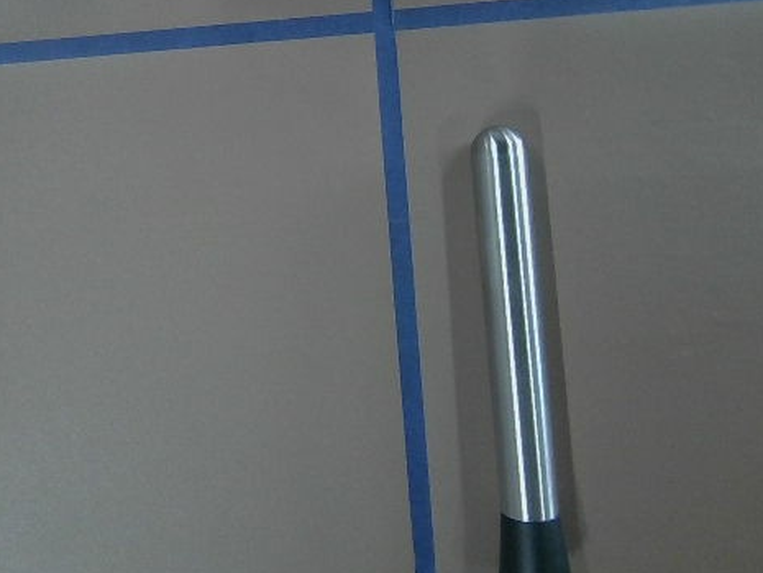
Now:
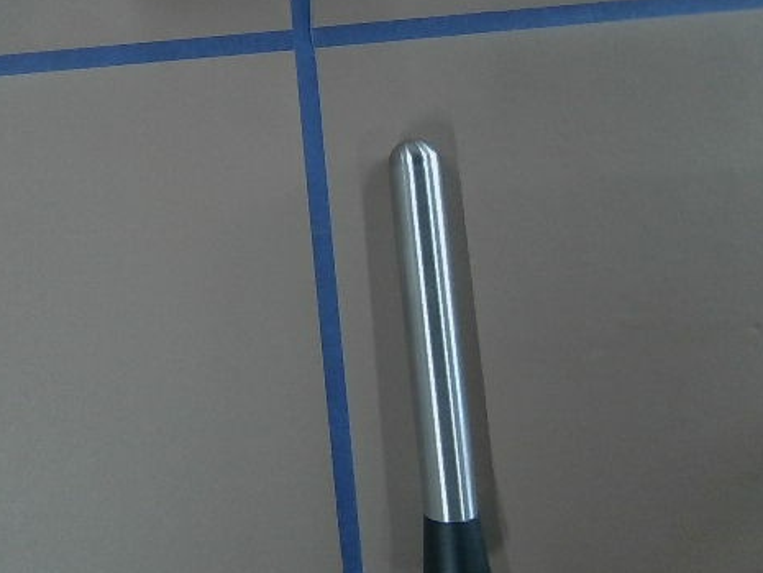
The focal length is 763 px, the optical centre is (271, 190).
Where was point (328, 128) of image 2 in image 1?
[408, 114]
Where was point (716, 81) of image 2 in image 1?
out of view
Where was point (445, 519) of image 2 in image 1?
[524, 518]
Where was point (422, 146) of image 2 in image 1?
[507, 133]
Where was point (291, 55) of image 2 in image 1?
[371, 37]
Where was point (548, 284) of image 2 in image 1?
[636, 279]
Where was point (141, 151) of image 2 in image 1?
[216, 135]
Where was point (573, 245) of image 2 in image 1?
[663, 238]
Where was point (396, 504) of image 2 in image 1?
[471, 501]
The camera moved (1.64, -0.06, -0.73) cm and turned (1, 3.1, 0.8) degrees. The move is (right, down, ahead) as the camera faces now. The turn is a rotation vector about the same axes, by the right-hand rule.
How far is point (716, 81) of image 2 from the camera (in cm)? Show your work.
Match in image 1: out of view, so can't triangulate
Depth by eye ≈ 36.9 cm
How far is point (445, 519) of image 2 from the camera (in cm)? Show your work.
Match in image 1: (524, 518)
Lens distortion: small
Without the rotation = (524, 518) rotated by (-1, -3.1, -0.8) degrees = (485, 525)
Shift in x = 485 − 445 = 40 px
Pixels from centre = 485 − 271 = 214 px
Depth = (focal length × move right − pixels from centre × move ahead) / shift = (763 × 1.64 − 214 × (-0.73)) / 40 = (1251.32 − (-156.22)) / 40 = 1407.54 / 40 = 35.2 cm
